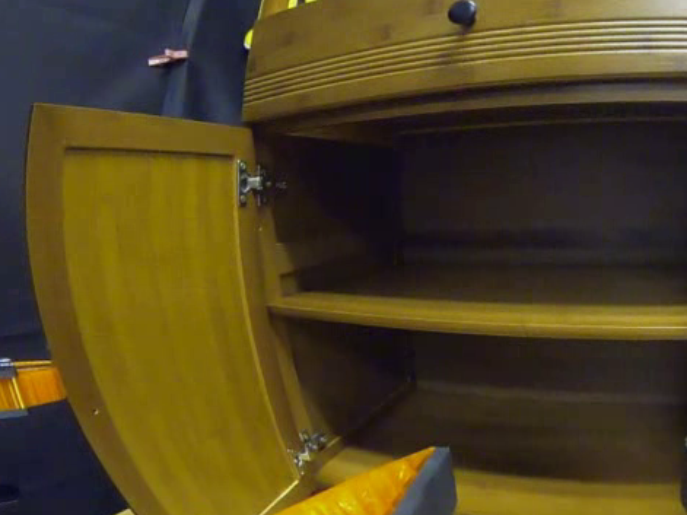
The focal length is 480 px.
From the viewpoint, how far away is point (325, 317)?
0.501 metres

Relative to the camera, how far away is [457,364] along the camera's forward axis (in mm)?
785

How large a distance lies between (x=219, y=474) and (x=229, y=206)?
0.316 metres

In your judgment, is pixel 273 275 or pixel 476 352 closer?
pixel 273 275

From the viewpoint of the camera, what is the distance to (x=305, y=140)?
0.579 metres

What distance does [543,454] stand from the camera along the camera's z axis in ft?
1.881

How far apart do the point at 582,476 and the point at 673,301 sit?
1.036 ft

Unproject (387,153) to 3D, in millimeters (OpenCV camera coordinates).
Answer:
(64, -185, 733)

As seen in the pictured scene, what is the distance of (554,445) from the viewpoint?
586mm

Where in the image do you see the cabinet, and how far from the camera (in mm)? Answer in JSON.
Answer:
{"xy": [527, 48], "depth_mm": 321}

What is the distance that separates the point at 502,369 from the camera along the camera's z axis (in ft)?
2.441

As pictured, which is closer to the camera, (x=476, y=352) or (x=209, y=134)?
(x=209, y=134)

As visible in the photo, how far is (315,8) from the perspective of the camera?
0.434 m

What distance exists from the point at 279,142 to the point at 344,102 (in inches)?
5.64

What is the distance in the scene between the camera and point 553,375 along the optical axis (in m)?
0.699

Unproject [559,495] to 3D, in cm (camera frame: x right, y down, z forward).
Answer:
(23.4, 34.8, 47.6)

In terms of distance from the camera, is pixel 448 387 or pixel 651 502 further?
pixel 448 387

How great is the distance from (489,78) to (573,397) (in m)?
0.621
